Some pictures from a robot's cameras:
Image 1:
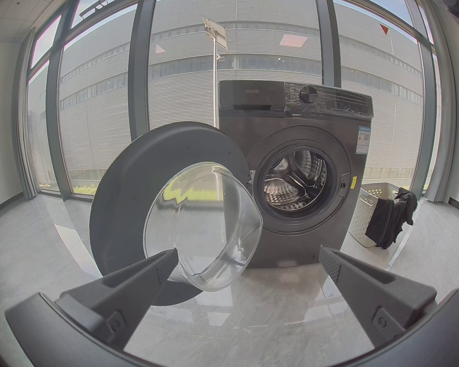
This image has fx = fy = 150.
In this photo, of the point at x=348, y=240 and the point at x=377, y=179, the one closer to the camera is the point at x=348, y=240.
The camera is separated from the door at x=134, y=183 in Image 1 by 0.21 metres.
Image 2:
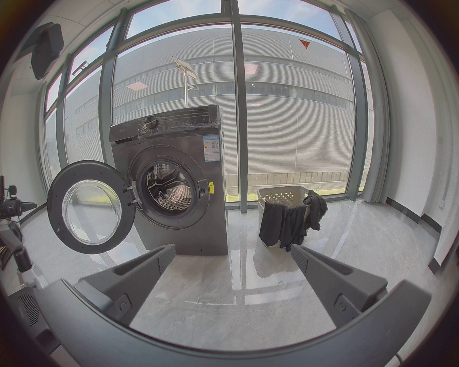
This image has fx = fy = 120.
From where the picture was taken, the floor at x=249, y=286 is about 0.52 metres away.
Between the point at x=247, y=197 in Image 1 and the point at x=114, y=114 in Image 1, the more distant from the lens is the point at x=114, y=114 in Image 1.
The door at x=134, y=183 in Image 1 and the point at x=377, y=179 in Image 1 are 1.87 metres apart.
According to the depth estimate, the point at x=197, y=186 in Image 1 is 0.30 metres from the camera.
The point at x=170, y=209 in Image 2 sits 0.69 metres from the camera.
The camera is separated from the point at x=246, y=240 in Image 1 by 0.36 metres.
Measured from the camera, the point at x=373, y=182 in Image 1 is 1.12 metres away.
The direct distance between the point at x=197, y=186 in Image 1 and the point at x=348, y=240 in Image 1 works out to 1.05 metres.
